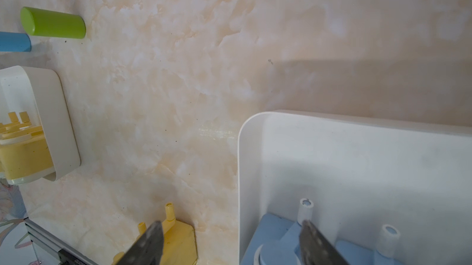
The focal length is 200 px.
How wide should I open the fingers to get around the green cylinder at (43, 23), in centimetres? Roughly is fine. 3 centimetres or so.
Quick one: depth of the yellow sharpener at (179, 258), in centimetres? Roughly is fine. I'd estimate 24 centimetres.
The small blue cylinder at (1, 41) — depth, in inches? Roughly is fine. Maybe 13 inches.
